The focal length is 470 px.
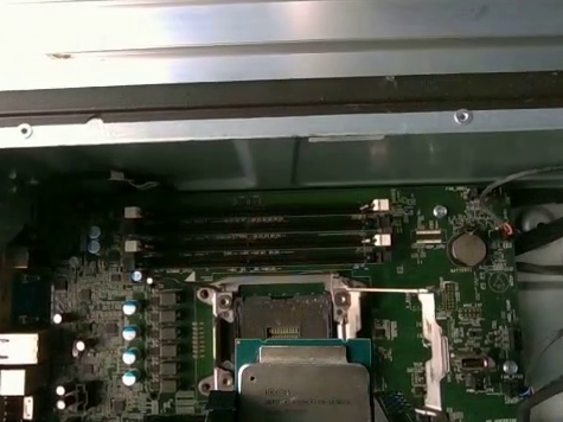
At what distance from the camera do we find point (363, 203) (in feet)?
0.951

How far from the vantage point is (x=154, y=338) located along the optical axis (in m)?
0.284

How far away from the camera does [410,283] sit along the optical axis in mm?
287

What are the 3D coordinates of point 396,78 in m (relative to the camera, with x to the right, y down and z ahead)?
(0.036, -0.041, 0.146)

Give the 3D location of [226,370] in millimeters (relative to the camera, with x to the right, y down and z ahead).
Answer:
(-32, 94, 276)

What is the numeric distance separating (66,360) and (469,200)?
26.7cm

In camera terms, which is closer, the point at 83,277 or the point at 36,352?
the point at 36,352

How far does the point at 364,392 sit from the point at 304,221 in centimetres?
15.3

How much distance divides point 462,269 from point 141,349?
20.2 cm

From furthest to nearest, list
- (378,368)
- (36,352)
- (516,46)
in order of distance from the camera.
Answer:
(516,46) > (378,368) > (36,352)

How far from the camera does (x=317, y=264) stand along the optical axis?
11.31 inches

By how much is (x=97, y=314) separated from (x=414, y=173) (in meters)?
0.208

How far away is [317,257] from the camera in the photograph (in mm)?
288

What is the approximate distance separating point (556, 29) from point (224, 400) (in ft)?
1.062

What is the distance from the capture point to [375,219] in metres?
0.280

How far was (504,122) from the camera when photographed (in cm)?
14.5

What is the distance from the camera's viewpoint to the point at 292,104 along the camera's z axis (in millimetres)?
146

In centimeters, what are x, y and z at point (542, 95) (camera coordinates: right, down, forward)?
(8.1, -3.6, 14.5)

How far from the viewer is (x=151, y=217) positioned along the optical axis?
11.41 inches

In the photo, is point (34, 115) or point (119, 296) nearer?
point (34, 115)

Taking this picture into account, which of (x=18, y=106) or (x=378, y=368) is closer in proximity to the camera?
(x=18, y=106)

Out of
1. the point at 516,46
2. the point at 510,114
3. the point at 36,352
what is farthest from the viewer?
the point at 516,46

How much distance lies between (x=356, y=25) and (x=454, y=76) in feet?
0.640
